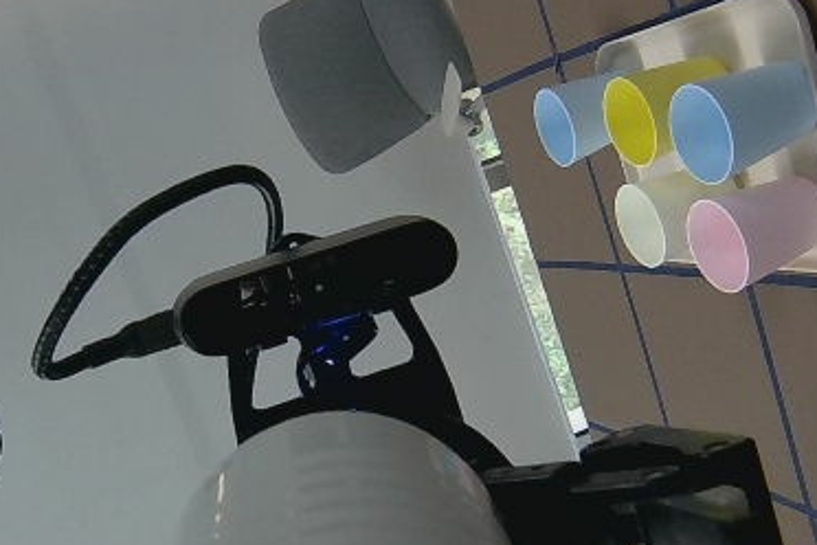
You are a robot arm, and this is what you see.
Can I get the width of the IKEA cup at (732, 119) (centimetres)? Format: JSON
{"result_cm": 6.3}

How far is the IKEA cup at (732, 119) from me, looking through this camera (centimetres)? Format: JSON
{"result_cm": 71.7}

